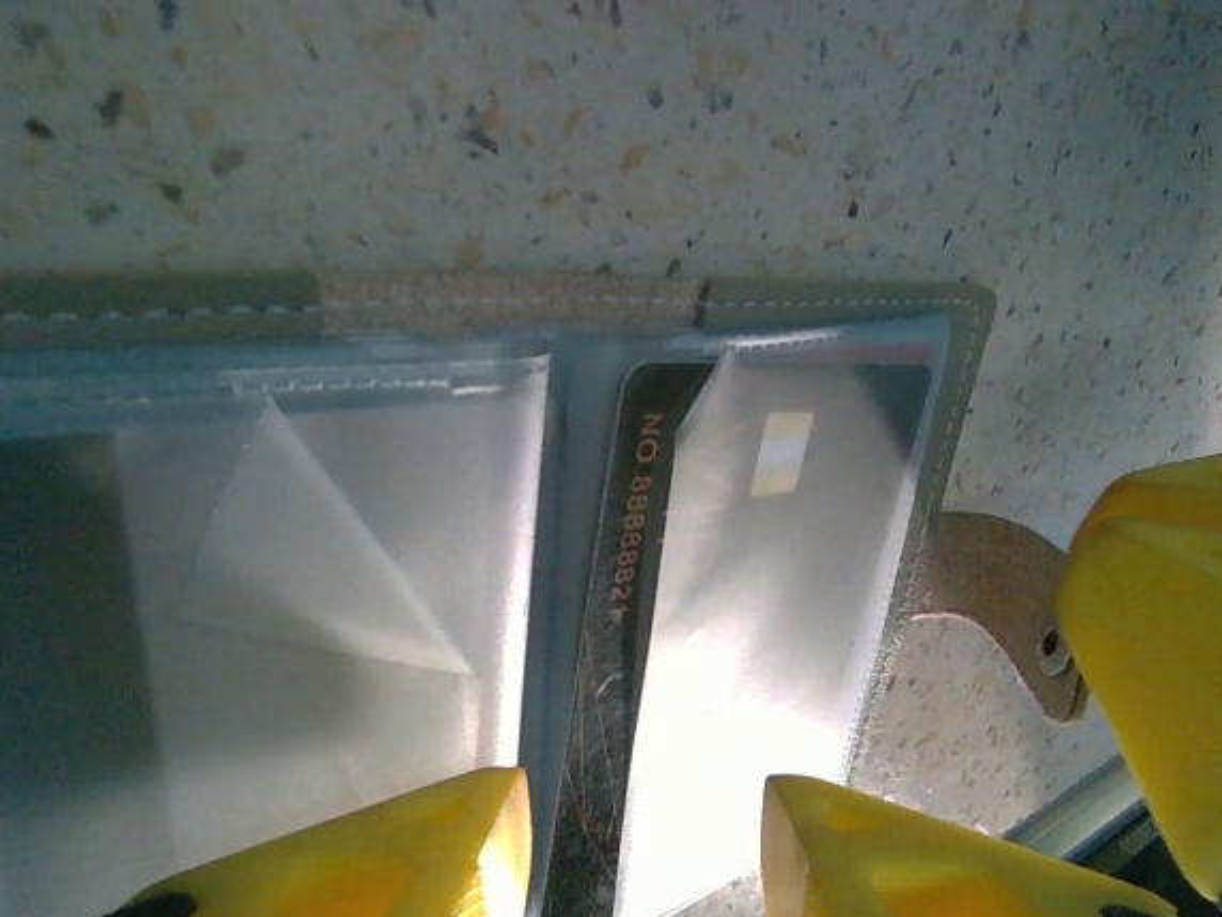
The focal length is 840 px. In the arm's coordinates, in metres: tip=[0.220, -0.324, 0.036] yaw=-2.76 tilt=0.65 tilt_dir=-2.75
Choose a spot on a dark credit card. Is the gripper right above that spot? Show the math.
Dark credit card: at (659, 396)
Where the gripper would land: (575, 746)
Gap right in the image ~ 0.011 m
Gap up in the image ~ 0.044 m
Image right, in the arm's axes = (cos(yaw), sin(yaw)) = (cos(-2.76), sin(-2.76)) = (-0.928, -0.372)
Image up, in the arm's axes = (-sin(yaw), cos(yaw)) = (0.372, -0.928)
Move = gap right * image right + gap up * image up = 0.011 * (-0.928, -0.372) + 0.044 * (0.372, -0.928) = (0.006, -0.045) m
Goal = tip + move = (0.220, -0.324) + (0.006, -0.045) = (0.226, -0.369) m
Distance to move = sqrt(0.006**2 + (-0.045)**2) = 0.045 m
Lined up (within 0.02 m)? 0.045 >= 0.02, so no
